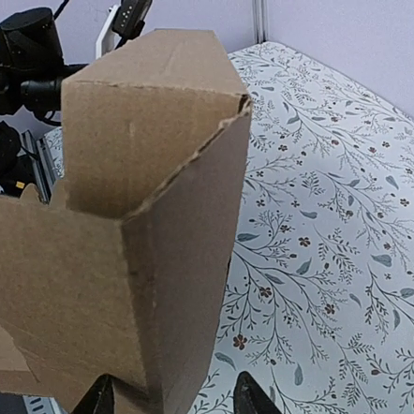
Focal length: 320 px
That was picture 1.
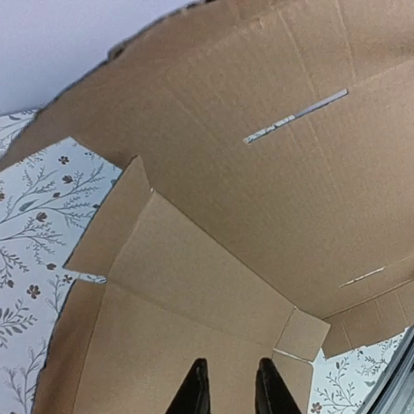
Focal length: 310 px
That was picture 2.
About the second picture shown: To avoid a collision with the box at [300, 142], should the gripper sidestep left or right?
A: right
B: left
B

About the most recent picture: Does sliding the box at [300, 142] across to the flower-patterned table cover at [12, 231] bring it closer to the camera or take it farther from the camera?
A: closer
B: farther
B

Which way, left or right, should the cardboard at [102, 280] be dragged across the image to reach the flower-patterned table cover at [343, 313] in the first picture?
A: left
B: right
B

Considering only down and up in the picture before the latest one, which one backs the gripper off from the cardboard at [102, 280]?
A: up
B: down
B

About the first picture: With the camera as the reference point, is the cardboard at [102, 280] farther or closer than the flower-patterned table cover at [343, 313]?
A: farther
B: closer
B

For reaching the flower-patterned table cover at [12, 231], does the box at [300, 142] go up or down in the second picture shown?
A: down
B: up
A

